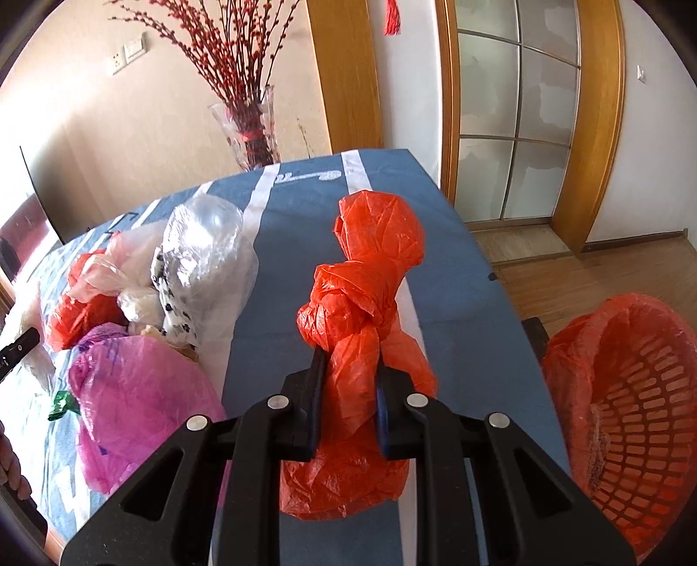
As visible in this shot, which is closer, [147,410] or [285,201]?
[147,410]

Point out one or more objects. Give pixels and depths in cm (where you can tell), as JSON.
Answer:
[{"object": "wooden-framed glass door", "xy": [519, 113]}, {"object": "knotted orange bag", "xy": [366, 288], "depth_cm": 11.2}, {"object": "glass vase", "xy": [248, 126]}, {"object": "orange basket", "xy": [632, 392]}]

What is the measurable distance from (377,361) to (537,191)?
165.3 cm

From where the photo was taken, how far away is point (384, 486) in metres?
0.081

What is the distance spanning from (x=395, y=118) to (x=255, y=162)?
480 millimetres

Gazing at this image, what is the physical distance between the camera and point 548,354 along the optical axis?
167 millimetres

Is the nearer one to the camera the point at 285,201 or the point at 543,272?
the point at 285,201

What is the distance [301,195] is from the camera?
0.319 metres

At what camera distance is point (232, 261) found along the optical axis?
0.574 feet

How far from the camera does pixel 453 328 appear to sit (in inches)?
6.59

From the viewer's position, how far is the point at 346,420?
8.3cm

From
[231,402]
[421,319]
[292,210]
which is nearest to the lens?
[231,402]

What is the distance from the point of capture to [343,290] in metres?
0.110

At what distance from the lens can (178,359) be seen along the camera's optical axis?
126 mm

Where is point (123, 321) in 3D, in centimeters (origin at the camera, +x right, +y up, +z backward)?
(-18.7, -3.2, -16.4)

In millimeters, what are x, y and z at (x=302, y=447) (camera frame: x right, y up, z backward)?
(-12, -44, -61)

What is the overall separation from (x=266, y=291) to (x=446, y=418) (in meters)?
0.174

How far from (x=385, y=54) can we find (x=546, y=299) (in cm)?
121.1
